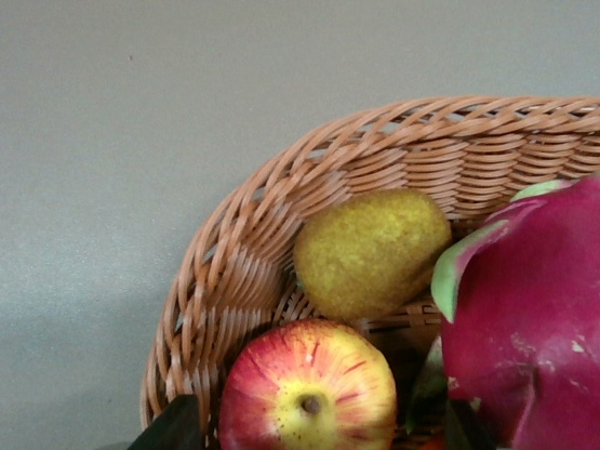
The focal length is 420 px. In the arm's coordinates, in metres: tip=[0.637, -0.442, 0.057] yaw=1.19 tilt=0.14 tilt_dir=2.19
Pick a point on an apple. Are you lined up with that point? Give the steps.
Apple: pixel (308, 415)
Where the gripper would land: (323, 422)
Offset right in the picture: about -0.005 m
Offset up in the picture: about 0.004 m
Picture right, in the arm's axes = (cos(yaw), sin(yaw)) = (cos(1.19), sin(1.19)) = (0.372, 0.928)
Picture up, in the arm's axes = (-sin(yaw), cos(yaw)) = (-0.928, 0.372)
Move = offset right * picture right + offset up * picture up = -0.005 * (0.372, 0.928) + 0.004 * (-0.928, 0.372) = (-0.006, -0.003) m
Target = tip + move = (0.637, -0.442) + (-0.006, -0.003) = (0.631, -0.445) m
Length of the move = sqrt((-0.006)^2 + (-0.003)^2) = 0.007 m
Lined up (within 0.02 m)? 0.007 < 0.02, so yes
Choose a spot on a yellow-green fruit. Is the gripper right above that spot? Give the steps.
Yellow-green fruit: pixel (365, 253)
Where the gripper would land: (323, 422)
Offset right in the picture: about 0.018 m
Offset up in the picture: about 0.065 m
Picture right, in the arm's axes = (cos(yaw), sin(yaw)) = (cos(1.19), sin(1.19)) = (0.372, 0.928)
Picture up, in the arm's axes = (-sin(yaw), cos(yaw)) = (-0.928, 0.372)
Move = offset right * picture right + offset up * picture up = 0.018 * (0.372, 0.928) + 0.065 * (-0.928, 0.372) = (-0.054, 0.041) m
Target = tip + move = (0.637, -0.442) + (-0.054, 0.041) = (0.583, -0.401) m
Length of the move = sqrt((-0.054)^2 + 0.041^2) = 0.068 m
Lined up (within 0.02 m)? 0.068 >= 0.02, so no
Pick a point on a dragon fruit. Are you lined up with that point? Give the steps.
Dragon fruit: pixel (563, 300)
Where the gripper would land: (323, 422)
Offset right in the picture: about 0.074 m
Offset up in the picture: about 0.048 m
Picture right, in the arm's axes = (cos(yaw), sin(yaw)) = (cos(1.19), sin(1.19)) = (0.372, 0.928)
Picture up, in the arm's axes = (-sin(yaw), cos(yaw)) = (-0.928, 0.372)
Move = offset right * picture right + offset up * picture up = 0.074 * (0.372, 0.928) + 0.048 * (-0.928, 0.372) = (-0.017, 0.087) m
Target = tip + move = (0.637, -0.442) + (-0.017, 0.087) = (0.620, -0.355) m
Length of the move = sqrt((-0.017)^2 + 0.087^2) = 0.089 m
Lined up (within 0.02 m)? 0.089 >= 0.02, so no
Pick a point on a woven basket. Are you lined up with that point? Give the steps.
Woven basket: pixel (469, 151)
Where the gripper would land: (323, 422)
Offset right in the picture: about 0.066 m
Offset up in the picture: about 0.109 m
Picture right, in the arm's axes = (cos(yaw), sin(yaw)) = (cos(1.19), sin(1.19)) = (0.372, 0.928)
Picture up, in the arm's axes = (-sin(yaw), cos(yaw)) = (-0.928, 0.372)
Move = offset right * picture right + offset up * picture up = 0.066 * (0.372, 0.928) + 0.109 * (-0.928, 0.372) = (-0.077, 0.102) m
Target = tip + move = (0.637, -0.442) + (-0.077, 0.102) = (0.560, -0.340) m
Length of the move = sqrt((-0.077)^2 + 0.102^2) = 0.128 m
Lined up (within 0.02 m)? 0.128 >= 0.02, so no
